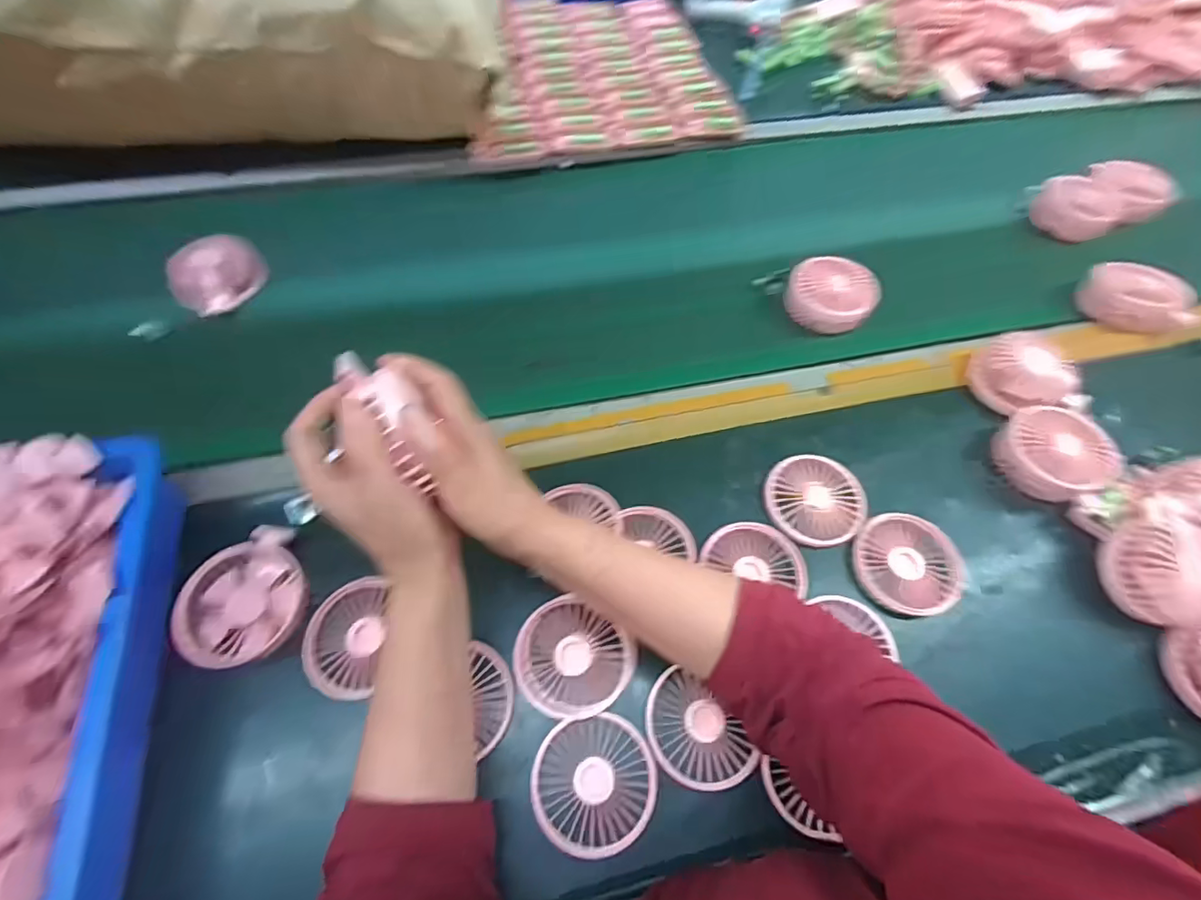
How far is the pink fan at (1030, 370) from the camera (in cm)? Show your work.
Edges: (964, 376), (1081, 376)
True size ≈ 11.8 cm
Apparent size = 1081 - 964 = 117 px
Focal length ≈ 540 px
Distance from the camera = focal length * true size / apparent size = 540 * 11.8 / 117 = 54.5 cm
